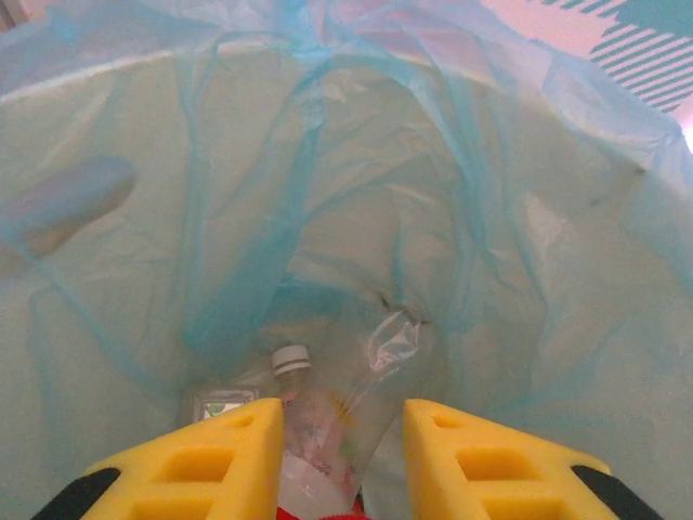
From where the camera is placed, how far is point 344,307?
0.830ft

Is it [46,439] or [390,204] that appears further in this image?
[390,204]

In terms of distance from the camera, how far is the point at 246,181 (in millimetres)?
163

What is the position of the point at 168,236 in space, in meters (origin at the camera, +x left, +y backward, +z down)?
(0.068, -0.167, -0.010)

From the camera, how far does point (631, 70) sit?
300mm

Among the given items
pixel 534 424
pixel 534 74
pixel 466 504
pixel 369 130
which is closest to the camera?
pixel 466 504

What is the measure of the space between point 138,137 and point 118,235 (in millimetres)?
41

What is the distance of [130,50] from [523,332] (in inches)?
7.00

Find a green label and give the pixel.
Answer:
(222, 407)

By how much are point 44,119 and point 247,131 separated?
58mm

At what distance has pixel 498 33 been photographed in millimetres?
131

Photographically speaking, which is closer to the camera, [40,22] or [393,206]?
[40,22]

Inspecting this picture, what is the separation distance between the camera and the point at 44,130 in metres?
0.109

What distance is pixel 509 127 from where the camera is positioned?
13.9 centimetres

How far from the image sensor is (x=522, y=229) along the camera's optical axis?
0.162 m

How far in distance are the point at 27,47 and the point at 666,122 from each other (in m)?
0.175

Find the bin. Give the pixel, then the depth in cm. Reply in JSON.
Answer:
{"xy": [509, 282], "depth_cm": 18.0}

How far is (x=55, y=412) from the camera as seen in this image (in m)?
0.147

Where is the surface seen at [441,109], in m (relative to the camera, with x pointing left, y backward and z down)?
(-0.034, -0.144, -0.052)
